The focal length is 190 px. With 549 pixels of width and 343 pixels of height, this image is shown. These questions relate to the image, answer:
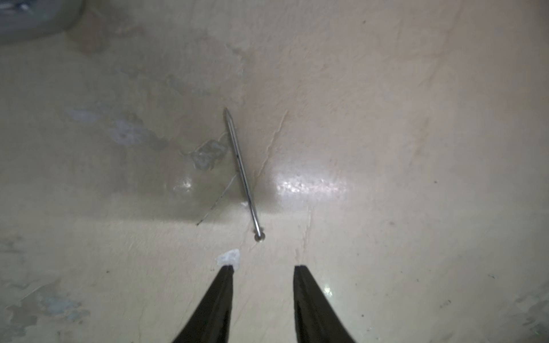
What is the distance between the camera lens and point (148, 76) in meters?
0.08

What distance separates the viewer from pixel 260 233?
12.2 cm

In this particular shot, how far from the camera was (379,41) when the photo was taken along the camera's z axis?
92mm

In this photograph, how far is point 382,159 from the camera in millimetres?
116

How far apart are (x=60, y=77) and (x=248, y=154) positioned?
0.271 feet

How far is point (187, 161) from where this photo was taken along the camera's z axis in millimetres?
98

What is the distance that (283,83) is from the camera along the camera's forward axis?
0.09 metres

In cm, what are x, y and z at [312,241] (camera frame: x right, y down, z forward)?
(3.1, 4.8, 13.2)

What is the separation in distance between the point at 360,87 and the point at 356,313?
0.18m

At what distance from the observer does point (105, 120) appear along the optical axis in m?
0.09

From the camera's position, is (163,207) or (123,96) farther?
(163,207)

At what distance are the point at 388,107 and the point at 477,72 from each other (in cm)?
5.3

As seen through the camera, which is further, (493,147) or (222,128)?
(493,147)

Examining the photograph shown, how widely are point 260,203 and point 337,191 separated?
0.05 meters

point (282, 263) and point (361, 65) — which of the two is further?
point (282, 263)

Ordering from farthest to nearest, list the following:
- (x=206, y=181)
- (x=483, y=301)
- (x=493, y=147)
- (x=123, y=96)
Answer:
(x=483, y=301) > (x=493, y=147) > (x=206, y=181) > (x=123, y=96)

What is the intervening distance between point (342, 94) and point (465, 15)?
0.07 metres

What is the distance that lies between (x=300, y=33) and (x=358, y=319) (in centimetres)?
22.1

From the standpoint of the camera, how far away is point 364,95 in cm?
10.0

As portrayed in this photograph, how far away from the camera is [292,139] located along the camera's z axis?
0.10 meters

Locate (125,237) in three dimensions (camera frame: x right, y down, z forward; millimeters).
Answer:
(-80, 37, 108)

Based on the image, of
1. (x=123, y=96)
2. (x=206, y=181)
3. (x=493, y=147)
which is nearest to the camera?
(x=123, y=96)

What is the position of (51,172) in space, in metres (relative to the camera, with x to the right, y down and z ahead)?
(-0.101, 0.002, 0.090)
